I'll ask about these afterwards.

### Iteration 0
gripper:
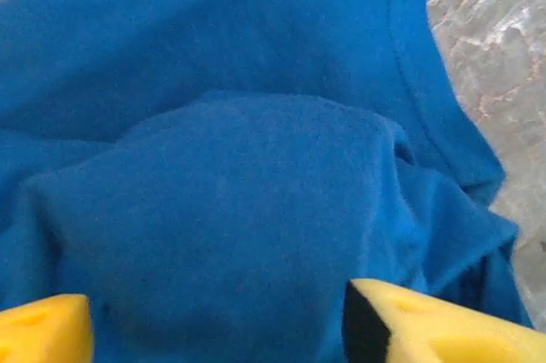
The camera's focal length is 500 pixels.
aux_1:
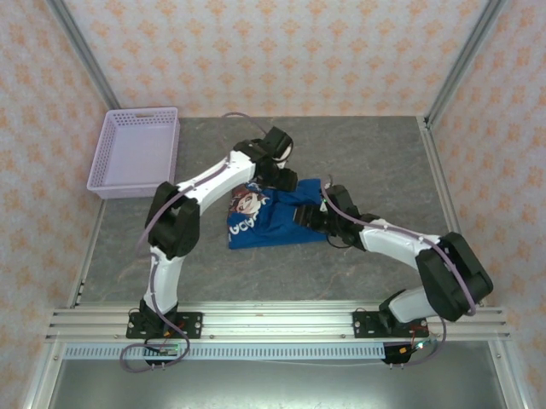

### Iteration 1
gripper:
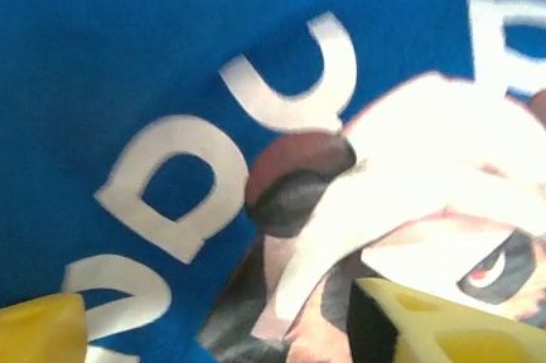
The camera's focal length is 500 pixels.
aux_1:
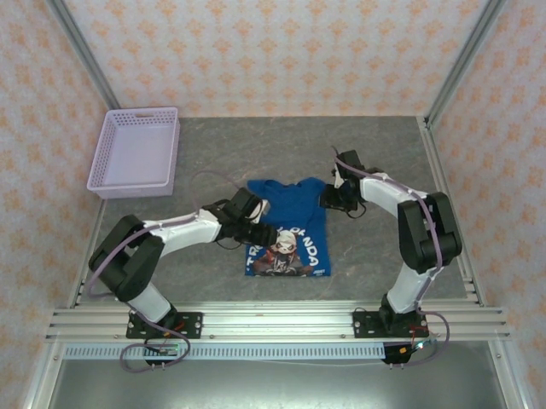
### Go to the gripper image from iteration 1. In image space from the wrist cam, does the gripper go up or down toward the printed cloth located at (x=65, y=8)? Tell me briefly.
Up, toward the printed cloth located at (x=65, y=8).

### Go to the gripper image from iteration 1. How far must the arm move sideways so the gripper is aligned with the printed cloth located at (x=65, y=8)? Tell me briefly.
That's 3 cm to the left.

